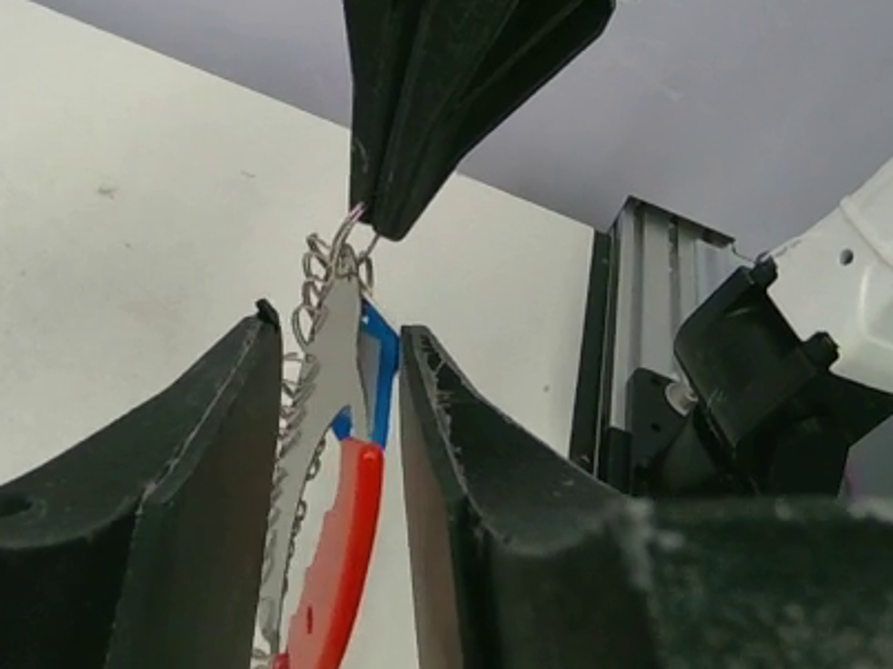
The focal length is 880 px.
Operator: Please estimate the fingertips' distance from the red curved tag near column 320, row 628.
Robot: 11.3 centimetres.
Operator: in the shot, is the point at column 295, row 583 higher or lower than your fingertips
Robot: Lower.
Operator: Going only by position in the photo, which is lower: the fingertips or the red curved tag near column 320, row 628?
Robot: The red curved tag near column 320, row 628.
